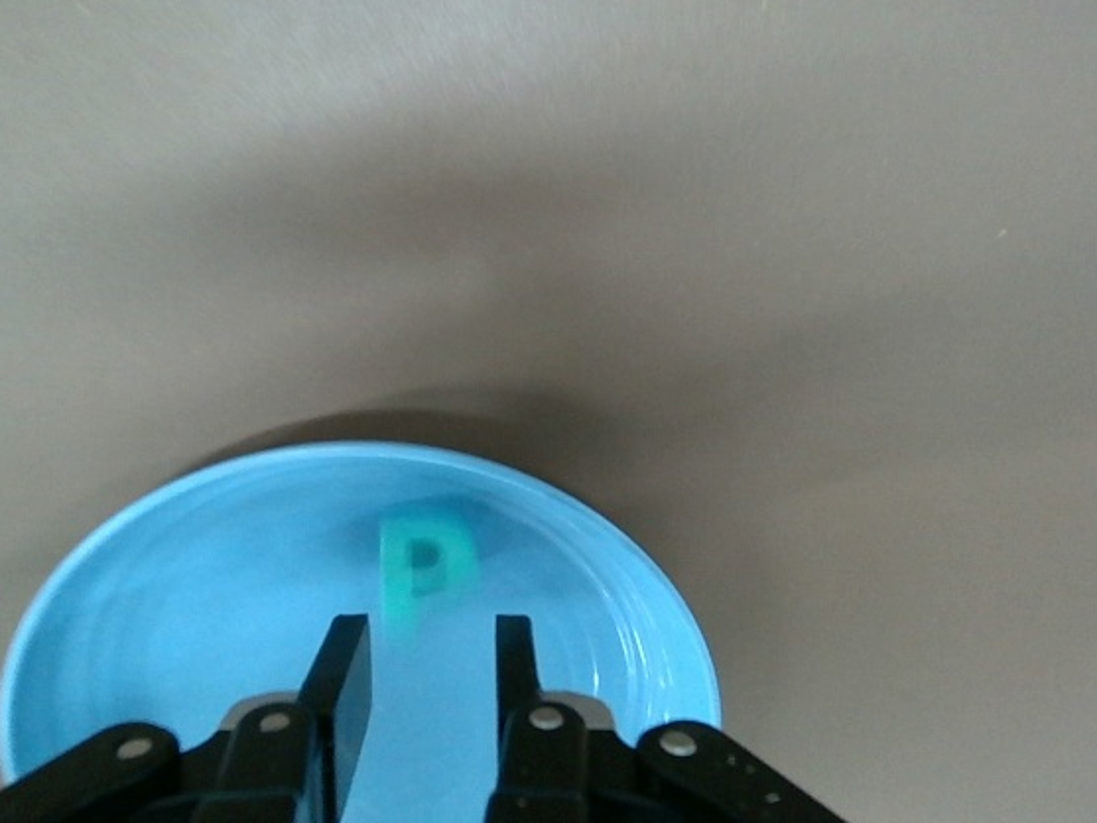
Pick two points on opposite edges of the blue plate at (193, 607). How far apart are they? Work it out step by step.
Physical size: about 17.7 cm
Opposite edges: (14, 638), (702, 638)
Size in pixels = 702 - 14 = 688 px
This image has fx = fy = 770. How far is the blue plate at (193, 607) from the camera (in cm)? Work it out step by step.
Distance from the camera = focal length * physical size / size in pixels = 770 * 17.7 / 688 = 19.8 cm
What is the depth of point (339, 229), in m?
0.190
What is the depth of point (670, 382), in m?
0.207
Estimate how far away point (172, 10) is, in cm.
17.3
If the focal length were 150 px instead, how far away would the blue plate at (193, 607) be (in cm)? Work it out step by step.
Distance from the camera = focal length * physical size / size in pixels = 150 * 17.7 / 688 = 3.9 cm
